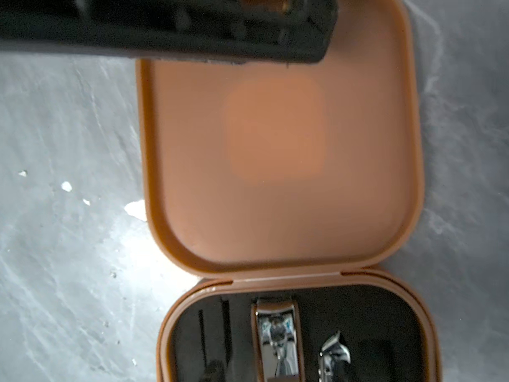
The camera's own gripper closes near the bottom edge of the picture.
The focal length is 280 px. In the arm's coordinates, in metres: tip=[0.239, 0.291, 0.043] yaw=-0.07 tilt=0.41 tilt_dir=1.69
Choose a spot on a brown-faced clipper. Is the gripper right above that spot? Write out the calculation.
Brown-faced clipper: at (280, 328)
Going straight down, the gripper lands at: (268, 357)
Error right in the picture: about 0.004 m
Error up in the picture: about 0.011 m
Picture right, in the arm's axes = (cos(yaw), sin(yaw)) = (cos(-0.07), sin(-0.07)) = (0.998, -0.070)
Picture up, in the arm's axes = (-sin(yaw), cos(yaw)) = (0.070, 0.998)
Move = error right * picture right + error up * picture up = 0.004 * (0.998, -0.070) + 0.011 * (0.070, 0.998) = (0.005, 0.011) m
Target = tip + move = (0.239, 0.291) + (0.005, 0.011) = (0.244, 0.302) m
Distance to move = sqrt(0.005^2 + 0.011^2) = 0.012 m
Lined up (within 0.02 m)? 0.012 < 0.02, so yes
